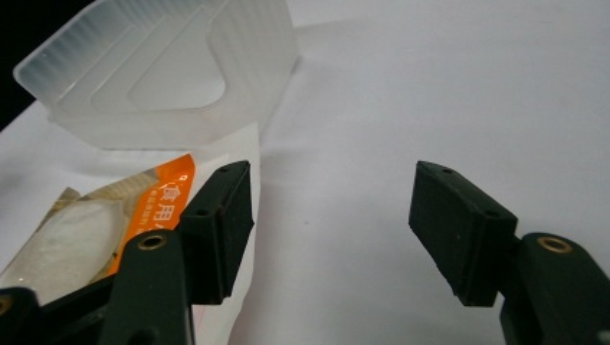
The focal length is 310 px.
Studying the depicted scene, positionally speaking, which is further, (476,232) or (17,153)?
(17,153)

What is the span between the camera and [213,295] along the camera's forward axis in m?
0.075

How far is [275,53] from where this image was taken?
0.247m

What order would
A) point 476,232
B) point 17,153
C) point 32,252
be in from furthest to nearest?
point 17,153 → point 32,252 → point 476,232

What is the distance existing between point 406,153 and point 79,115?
0.269 m

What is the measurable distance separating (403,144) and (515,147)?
5.9 centimetres

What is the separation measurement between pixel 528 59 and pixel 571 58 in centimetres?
2.2

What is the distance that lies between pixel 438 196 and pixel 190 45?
267 millimetres

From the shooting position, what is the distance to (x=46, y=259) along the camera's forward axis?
0.784 ft

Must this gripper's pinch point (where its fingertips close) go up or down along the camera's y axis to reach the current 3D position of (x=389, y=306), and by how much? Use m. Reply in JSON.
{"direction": "down", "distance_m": 0.056}

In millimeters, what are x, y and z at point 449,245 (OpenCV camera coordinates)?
(38, 19, 81)

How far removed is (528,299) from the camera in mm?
61

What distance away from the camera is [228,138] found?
225mm

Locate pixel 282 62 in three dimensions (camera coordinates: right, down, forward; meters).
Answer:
(-0.018, -0.092, 0.261)

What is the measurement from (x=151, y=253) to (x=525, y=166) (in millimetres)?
177

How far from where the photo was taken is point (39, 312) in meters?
0.058

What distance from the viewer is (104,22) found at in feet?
1.104

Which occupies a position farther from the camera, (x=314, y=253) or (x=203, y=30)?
(x=203, y=30)

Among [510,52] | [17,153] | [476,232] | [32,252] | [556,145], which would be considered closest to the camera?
[476,232]

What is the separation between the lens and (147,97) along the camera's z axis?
244 mm

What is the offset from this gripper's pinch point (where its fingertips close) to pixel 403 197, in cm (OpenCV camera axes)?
(4.6, 0.8, 6.2)

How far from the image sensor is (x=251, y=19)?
0.213 metres

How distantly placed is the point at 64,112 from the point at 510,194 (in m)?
0.356

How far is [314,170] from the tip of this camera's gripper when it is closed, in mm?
96

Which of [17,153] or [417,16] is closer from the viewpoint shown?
[417,16]

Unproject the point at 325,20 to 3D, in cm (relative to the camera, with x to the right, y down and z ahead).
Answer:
(2.2, -15.5, 31.8)

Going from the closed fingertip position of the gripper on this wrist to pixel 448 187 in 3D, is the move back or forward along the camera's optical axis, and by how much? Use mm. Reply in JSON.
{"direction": "back", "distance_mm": 30}
